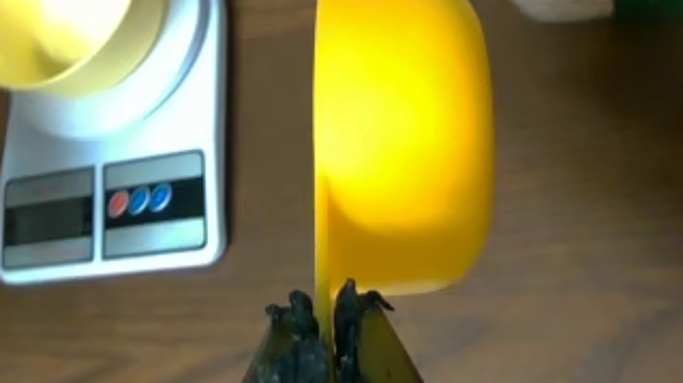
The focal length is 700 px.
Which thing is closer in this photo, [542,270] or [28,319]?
[542,270]

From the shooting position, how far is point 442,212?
4.57 inches

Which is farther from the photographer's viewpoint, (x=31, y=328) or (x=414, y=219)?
(x=31, y=328)

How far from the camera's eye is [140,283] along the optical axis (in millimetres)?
399

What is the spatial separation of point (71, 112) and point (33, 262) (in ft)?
0.30

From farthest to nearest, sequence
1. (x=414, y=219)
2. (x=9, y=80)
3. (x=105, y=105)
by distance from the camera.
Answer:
(x=105, y=105), (x=9, y=80), (x=414, y=219)

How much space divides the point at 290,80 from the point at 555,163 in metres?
0.16

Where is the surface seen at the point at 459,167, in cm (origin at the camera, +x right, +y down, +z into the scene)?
(1.9, -0.4, 11.5)

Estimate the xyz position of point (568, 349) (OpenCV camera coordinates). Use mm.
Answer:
(100, 69, 321)

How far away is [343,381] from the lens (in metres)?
0.08

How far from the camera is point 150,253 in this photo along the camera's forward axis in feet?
1.26

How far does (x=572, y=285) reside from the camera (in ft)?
1.07

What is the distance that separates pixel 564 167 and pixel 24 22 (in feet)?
1.05

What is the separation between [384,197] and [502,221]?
243 millimetres

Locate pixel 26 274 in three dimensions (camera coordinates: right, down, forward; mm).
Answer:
(-186, 49, 409)

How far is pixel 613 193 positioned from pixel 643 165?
0.062 ft

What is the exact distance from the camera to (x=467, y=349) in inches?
13.17

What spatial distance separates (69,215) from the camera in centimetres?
40.5

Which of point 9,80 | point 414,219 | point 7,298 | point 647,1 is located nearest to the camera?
point 414,219

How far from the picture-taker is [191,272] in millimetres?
390

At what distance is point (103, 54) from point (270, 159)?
10.7cm

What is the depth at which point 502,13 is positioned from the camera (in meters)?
0.37
